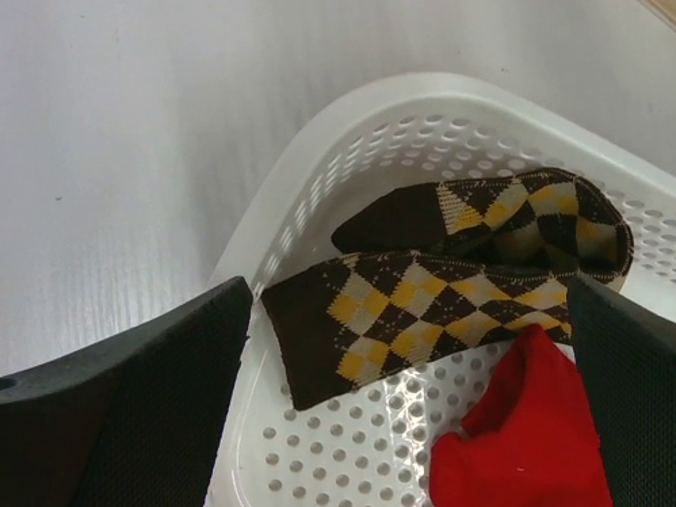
Comparing the red sock near column 520, row 483 with the argyle sock near column 358, row 319, which one lies closer to the fingertips of the gripper?
(1) the argyle sock
(2) the red sock
(1)
Would the white basket near column 335, row 472 need to travel left to come in line with the gripper, which stays still?
(1) No
(2) Yes
(1)
Compared to the argyle sock near column 358, row 319, is the white basket near column 335, row 472 down or up on screen?
(1) up
(2) down
(2)
